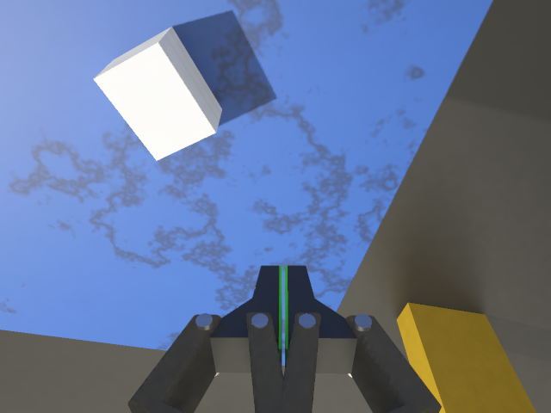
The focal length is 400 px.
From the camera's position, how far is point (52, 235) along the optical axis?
41.4 cm

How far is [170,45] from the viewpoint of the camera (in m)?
0.277

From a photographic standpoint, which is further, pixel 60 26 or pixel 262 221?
pixel 262 221

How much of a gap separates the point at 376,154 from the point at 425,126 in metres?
0.046

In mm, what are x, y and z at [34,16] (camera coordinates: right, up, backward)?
(-174, 137, -289)

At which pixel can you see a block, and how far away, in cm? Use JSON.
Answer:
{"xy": [161, 95], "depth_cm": 28.0}

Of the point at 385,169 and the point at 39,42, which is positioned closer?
the point at 39,42

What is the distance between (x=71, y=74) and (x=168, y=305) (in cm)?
27.9

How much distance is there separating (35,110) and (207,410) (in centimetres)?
231.2

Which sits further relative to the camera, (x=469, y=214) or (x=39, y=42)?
(x=469, y=214)

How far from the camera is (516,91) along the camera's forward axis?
1164 millimetres

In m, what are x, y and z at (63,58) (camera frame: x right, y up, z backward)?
(-0.163, 0.113, -0.307)

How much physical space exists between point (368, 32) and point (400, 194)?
45.08 inches

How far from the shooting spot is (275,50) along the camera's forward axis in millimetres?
304

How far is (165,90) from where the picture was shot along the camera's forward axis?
0.278 meters

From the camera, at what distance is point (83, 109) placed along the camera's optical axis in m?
0.332

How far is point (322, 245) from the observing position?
16.71 inches

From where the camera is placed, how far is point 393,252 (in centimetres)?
154.5
